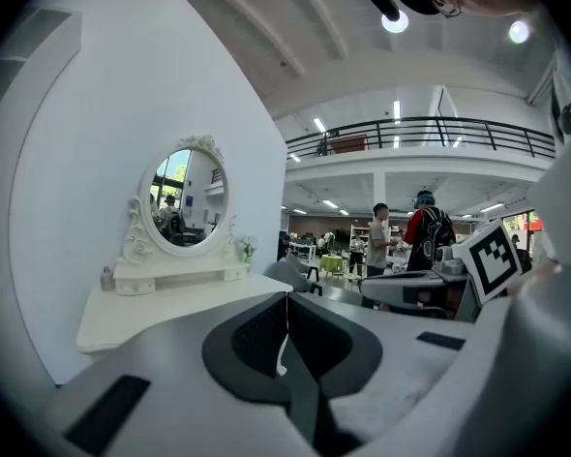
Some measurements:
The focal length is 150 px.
camera proximity the spot at pixel [250, 244] vs the spot at pixel [355, 139]: spot at pixel [250, 244]
depth reading for the spot at pixel [263, 207] (centimeters): 126.0
the spot at pixel [354, 148] ↔ the spot at pixel [205, 290] distance (centimeters): 374.0
line length the spot at pixel [250, 205] to the spot at pixel [355, 139] (centimeters): 326.1
estimated depth of the spot at pixel [205, 290] (centimeters): 66.8
depth reading for the spot at pixel [354, 148] (centimeters): 294.5
estimated depth of the spot at pixel [245, 109] (centimeters): 95.9
straight-line distance the spot at pixel [245, 109] to the spot at pixel [250, 244] (centimeters): 107.0
